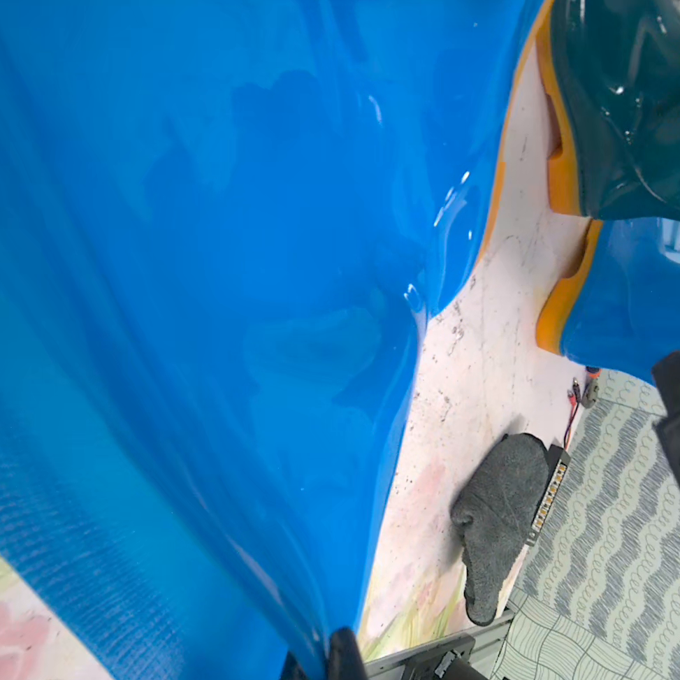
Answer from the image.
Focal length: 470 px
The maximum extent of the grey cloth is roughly 165 mm.
